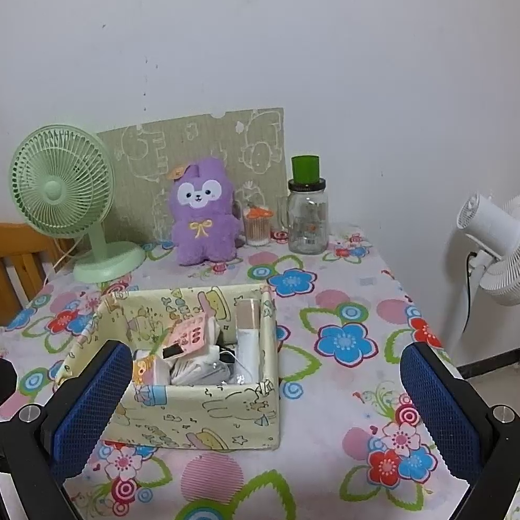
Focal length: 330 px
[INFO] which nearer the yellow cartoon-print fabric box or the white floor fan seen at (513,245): yellow cartoon-print fabric box
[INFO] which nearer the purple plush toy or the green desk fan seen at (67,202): green desk fan
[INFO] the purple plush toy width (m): 0.126
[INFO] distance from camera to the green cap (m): 0.568
